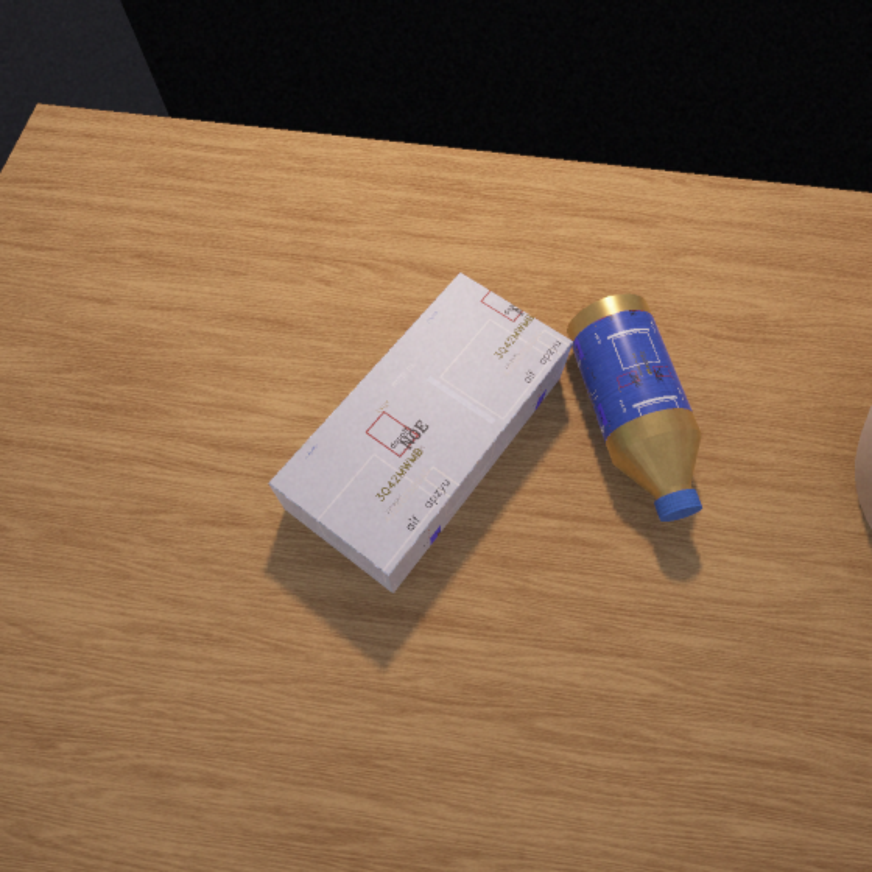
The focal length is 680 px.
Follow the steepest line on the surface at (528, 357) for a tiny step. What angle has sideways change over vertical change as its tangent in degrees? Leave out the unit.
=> 90
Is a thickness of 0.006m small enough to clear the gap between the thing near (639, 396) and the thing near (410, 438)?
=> yes
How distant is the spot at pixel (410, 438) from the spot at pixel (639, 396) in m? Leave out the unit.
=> 0.165
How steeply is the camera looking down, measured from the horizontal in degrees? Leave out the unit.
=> 66
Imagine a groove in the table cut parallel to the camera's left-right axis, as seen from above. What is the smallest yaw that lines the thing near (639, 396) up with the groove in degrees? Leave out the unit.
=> 78
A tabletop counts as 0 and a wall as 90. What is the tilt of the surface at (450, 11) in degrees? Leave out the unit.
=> 90
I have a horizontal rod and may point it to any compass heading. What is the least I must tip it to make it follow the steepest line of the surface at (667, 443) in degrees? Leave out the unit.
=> 32
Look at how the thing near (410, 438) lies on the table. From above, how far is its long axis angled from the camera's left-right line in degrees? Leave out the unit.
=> 53
